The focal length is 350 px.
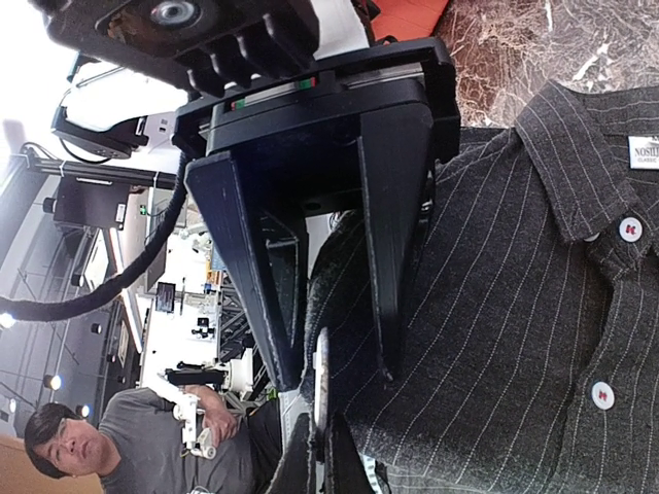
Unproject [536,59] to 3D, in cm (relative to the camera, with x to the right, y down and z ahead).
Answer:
(17.5, -15.2, 22.0)

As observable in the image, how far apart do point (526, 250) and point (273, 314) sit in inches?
4.82

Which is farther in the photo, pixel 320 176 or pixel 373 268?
pixel 320 176

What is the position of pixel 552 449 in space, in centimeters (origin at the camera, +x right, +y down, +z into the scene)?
(8.6, 7.5, 9.6)

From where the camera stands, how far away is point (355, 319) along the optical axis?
0.134 metres

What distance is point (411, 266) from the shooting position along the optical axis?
101 millimetres

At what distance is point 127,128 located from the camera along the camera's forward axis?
1.167ft

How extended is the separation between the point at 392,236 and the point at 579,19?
0.834 feet

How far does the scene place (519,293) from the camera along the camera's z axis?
5.52 inches

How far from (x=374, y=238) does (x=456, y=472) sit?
3.53 inches

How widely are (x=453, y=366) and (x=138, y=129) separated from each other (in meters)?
0.409

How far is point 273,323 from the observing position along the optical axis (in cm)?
10.5

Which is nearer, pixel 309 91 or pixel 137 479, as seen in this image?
pixel 309 91

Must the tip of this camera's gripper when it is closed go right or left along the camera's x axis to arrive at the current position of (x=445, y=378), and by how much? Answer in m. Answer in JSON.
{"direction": "right", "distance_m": 0.047}

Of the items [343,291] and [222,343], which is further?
[222,343]

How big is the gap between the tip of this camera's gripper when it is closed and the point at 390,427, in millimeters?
32

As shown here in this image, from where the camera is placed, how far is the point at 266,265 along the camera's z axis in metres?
0.107

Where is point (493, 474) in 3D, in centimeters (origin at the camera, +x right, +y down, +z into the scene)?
(6.1, 8.0, 9.6)

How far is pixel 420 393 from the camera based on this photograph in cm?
12.0

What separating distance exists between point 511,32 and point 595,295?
0.819 feet

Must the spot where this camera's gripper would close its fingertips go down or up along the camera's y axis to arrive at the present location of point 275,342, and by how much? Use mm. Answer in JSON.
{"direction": "up", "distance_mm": 23}

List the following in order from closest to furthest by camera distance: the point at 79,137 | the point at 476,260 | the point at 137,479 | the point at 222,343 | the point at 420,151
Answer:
the point at 420,151 → the point at 476,260 → the point at 79,137 → the point at 137,479 → the point at 222,343

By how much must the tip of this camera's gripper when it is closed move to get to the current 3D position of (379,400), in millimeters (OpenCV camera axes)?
(21, 4, 25)

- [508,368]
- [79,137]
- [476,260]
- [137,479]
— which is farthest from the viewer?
[137,479]

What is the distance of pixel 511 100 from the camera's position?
0.820 ft

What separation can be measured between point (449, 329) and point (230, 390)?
1105 mm

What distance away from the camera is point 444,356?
12.9 centimetres
